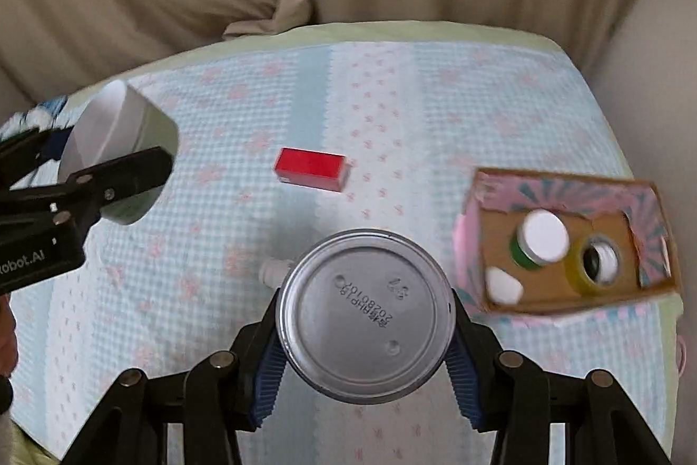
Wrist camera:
Of the two, the tape roll @ [592, 262] and the red carton, which is closest to the camera?
=> The tape roll
The red carton width (centimeters)? Round it.
=> 5 cm
Let me check the distance from the red carton @ [300, 167] to the tape roll @ [592, 262]. (in centimeters) Round it.
=> 44 cm
How long is the red carton, as best you can tell (centimeters)? Round it.
=> 11 cm
